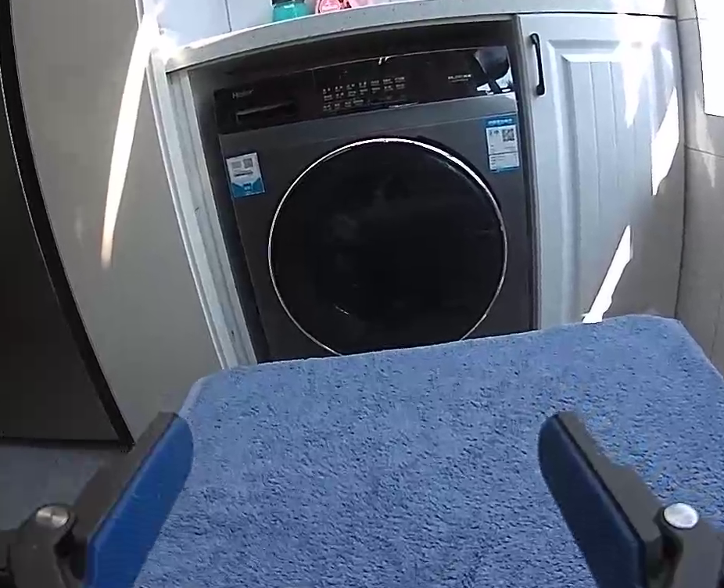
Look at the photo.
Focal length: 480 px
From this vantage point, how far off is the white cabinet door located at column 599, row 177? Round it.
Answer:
93cm
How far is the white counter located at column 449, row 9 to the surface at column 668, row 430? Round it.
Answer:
81cm
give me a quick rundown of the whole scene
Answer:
A dark front-load washer sits under a white counter, with a white cabinet door on its right and a tall grey panel on the left. A fuzzy blue surface fills the foreground between two gripper fingers. Bright streaks of sunlight fall across the panel and the cabinet.
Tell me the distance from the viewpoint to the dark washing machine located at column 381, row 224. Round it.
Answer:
92cm
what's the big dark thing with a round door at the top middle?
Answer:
a front-load washing machine
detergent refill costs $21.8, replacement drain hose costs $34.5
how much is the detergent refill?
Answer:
$21.8
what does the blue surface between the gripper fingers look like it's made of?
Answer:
soft, fuzzy fabric
